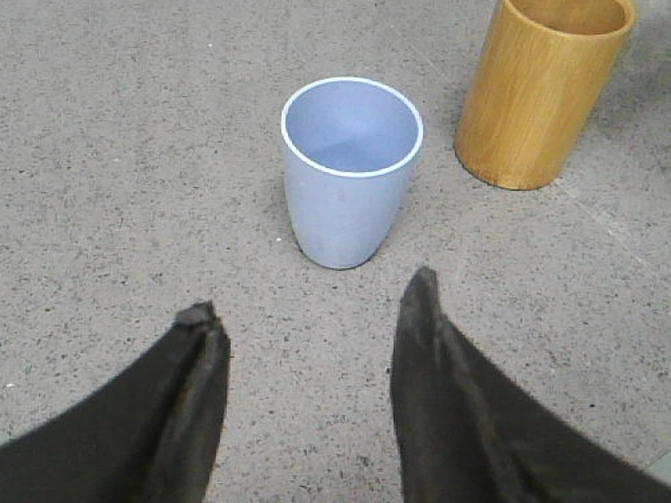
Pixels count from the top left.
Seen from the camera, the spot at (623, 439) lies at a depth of 14.6 inches.
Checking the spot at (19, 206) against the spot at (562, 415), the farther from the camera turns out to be the spot at (19, 206).
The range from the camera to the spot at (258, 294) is 16.1 inches.
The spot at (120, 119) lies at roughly 19.4 inches from the camera.
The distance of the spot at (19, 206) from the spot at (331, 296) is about 8.7 inches.
